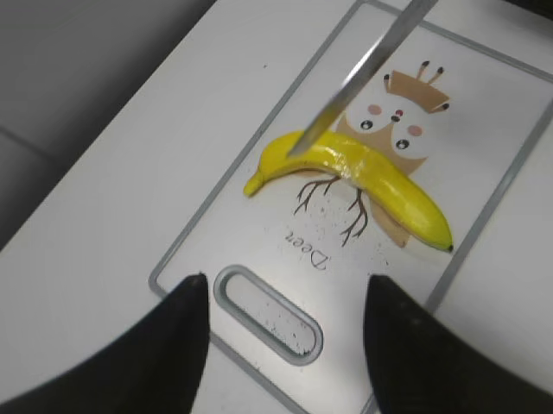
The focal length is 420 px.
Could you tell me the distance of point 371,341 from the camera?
11.1 cm

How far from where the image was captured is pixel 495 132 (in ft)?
1.25

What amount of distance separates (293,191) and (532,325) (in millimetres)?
221

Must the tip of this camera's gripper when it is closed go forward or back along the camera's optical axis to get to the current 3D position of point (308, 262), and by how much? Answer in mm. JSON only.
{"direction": "forward", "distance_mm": 255}

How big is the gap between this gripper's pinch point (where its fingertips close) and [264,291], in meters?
0.26

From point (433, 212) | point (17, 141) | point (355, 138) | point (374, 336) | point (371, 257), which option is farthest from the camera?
point (17, 141)

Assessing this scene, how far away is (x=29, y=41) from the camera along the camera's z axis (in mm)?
397

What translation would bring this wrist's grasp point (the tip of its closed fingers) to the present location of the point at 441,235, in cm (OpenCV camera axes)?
(12.4, -0.1, 21.2)

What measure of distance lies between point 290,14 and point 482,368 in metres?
0.45

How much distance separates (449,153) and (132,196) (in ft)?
1.02

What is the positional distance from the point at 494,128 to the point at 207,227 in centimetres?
27.7

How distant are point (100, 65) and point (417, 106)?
0.34 m

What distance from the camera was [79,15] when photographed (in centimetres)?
41.5

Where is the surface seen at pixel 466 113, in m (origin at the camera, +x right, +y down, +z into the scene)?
(0.170, -0.074, 0.390)

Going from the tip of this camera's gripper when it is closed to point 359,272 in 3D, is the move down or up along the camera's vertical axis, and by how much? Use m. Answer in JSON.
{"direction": "down", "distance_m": 0.034}

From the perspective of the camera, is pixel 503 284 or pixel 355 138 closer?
pixel 503 284

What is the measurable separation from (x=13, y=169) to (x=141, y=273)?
0.633ft

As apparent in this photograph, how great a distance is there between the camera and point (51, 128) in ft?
1.53

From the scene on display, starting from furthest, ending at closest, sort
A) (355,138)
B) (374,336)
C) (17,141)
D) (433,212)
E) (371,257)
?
(17,141)
(355,138)
(371,257)
(433,212)
(374,336)

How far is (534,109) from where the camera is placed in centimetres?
38.0

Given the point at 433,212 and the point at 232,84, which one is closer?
the point at 433,212

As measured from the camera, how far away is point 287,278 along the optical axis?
37.5 cm

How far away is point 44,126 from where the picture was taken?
1.510 ft

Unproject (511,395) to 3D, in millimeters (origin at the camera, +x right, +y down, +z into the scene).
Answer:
(36, 31, 66)

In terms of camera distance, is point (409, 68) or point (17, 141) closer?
point (409, 68)

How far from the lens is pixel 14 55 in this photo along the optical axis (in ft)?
1.29

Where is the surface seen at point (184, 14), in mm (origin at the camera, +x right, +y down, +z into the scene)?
(-110, -210, 497)
